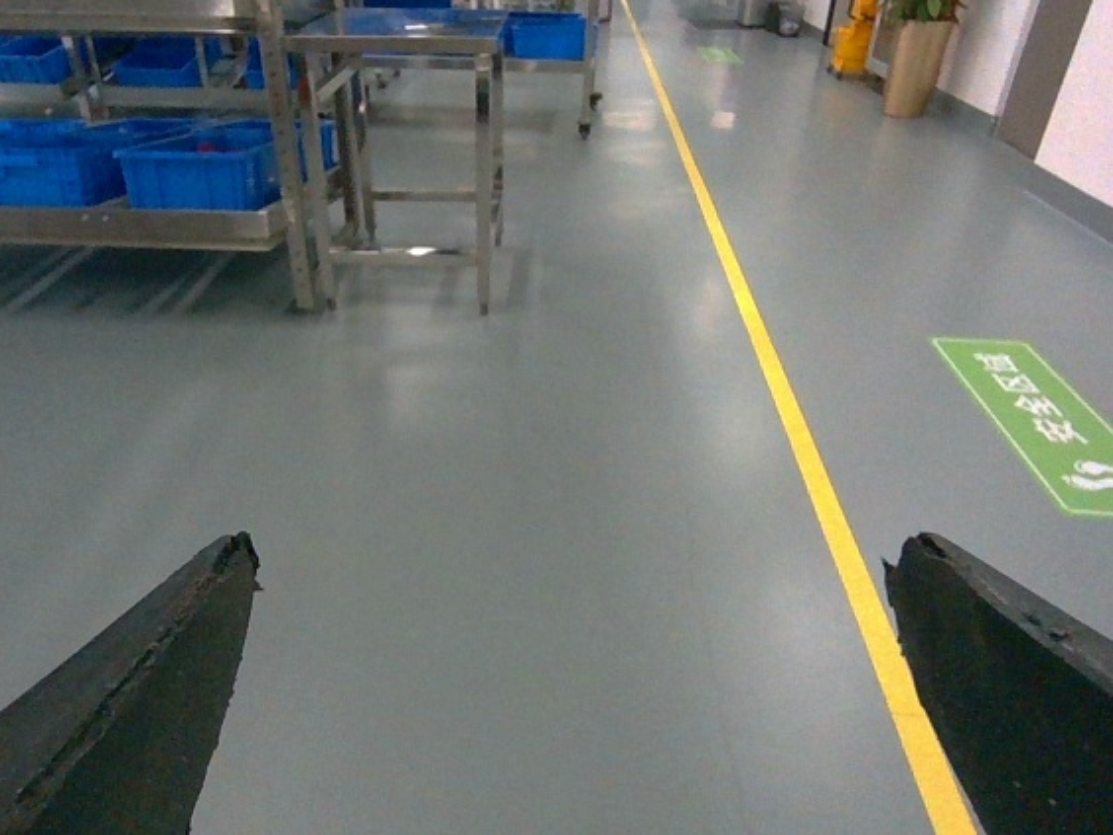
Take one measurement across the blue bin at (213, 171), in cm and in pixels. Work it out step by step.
Actual size ≈ 38.3 cm
Edges: (126, 186), (272, 162)
Size in pixels = √((272 − 126)² + (186 − 162)²) = 148 px
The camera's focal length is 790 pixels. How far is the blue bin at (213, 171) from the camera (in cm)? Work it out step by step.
Distance = focal length × actual size ÷ size in pixels = 790 × 38.3 ÷ 148 = 204.4 cm
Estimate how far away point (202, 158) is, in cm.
203.1
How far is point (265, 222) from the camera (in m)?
2.092
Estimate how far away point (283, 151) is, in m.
2.115
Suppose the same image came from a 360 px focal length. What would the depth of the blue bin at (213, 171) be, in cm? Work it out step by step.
Distance = focal length × actual size ÷ size in pixels = 360 × 38.3 ÷ 148 = 93.2 cm
